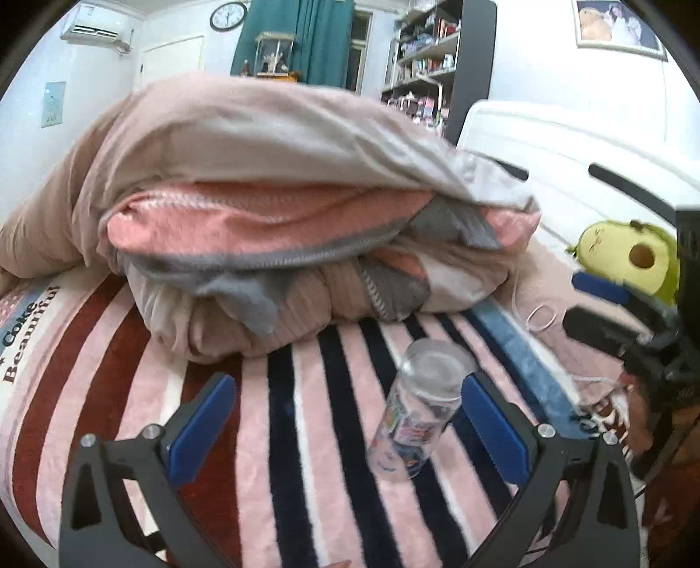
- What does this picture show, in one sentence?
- It shows a gripper with blue-padded jaws facing a clear container on a striped bed in a bedroom.
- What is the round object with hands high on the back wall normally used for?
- It is a clock, used for telling the time.
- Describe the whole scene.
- A bed with a striped cover fills most of the view, with a clear cylindrical container standing on it and a pile of bedding behind. A green avocado-shaped plush sits by the white headboard on the right, and a second gripper with blue pads reaches in from that side. In the background are a teal curtain, a wall clock, an air conditioner and a dark shelf full of items.
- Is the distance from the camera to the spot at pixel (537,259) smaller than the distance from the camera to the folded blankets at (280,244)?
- Nope
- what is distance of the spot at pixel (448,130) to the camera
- 129.3 centimeters
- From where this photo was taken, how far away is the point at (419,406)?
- 17.6 centimeters
